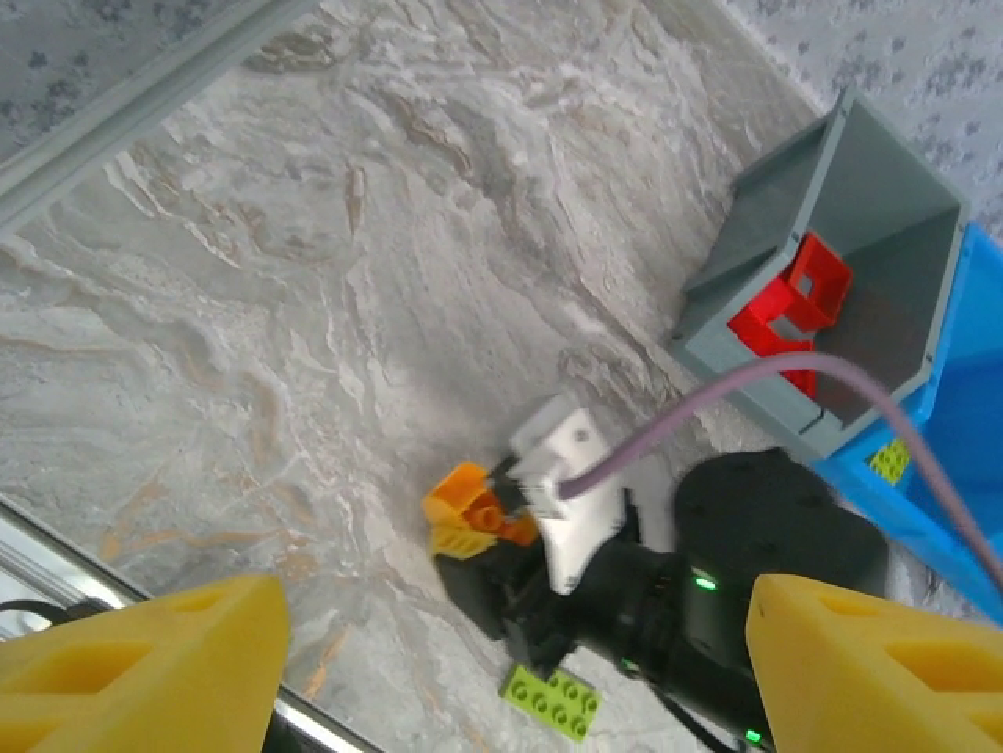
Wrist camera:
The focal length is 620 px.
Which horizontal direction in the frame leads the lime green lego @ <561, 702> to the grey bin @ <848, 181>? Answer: right
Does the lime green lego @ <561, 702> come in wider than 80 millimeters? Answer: no
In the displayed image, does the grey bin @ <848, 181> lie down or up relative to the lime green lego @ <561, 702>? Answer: up
